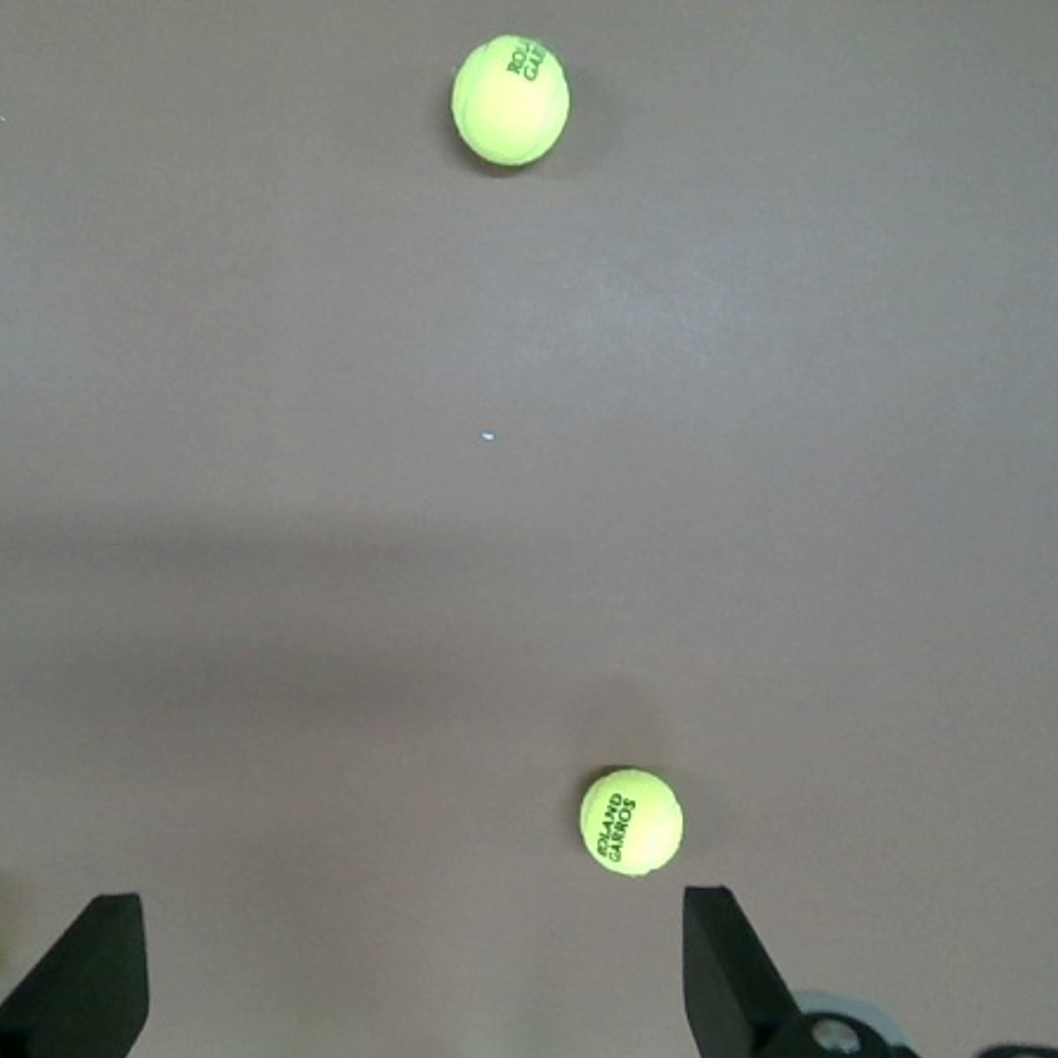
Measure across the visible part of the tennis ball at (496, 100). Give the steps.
Physical span ≈ 6.7 cm
Opposite edges: (452, 100), (567, 100)
Span in the image = 567 − 452 = 115 px
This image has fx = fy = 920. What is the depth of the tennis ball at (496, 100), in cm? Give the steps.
Depth = focal length × physical span / span in the image = 920 × 6.7 / 115 = 53.6 cm
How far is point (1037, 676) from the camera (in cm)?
63.1
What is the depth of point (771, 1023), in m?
0.114
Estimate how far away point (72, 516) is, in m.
0.616
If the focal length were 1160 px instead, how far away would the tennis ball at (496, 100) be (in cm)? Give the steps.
Depth = focal length × physical span / span in the image = 1160 × 6.7 / 115 = 67.6 cm
